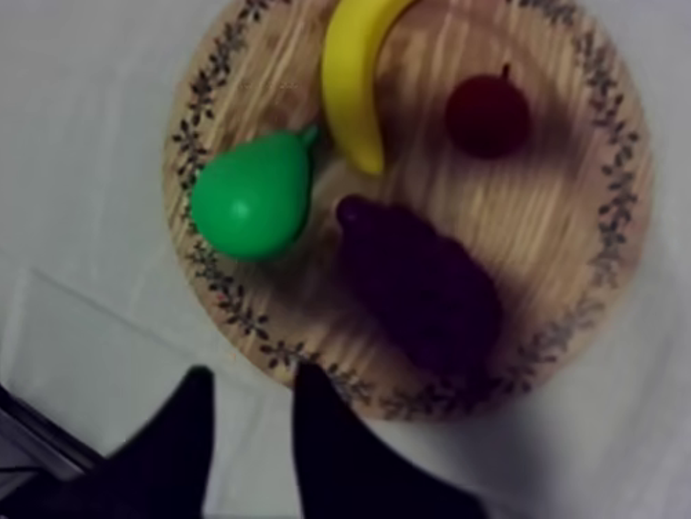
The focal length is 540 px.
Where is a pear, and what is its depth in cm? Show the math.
Location: (254, 193)
Edge pixels: (244, 260), (255, 138)
Span in pixels = √((255 - 244)² + (260 - 138)²) = 122 px
Real span ≈ 7.2 cm
Depth = focal length · real span / span in pixels = 540 · 7.2 / 122 = 31.9 cm
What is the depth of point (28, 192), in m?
0.43
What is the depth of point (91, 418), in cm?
41.6
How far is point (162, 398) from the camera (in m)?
0.39
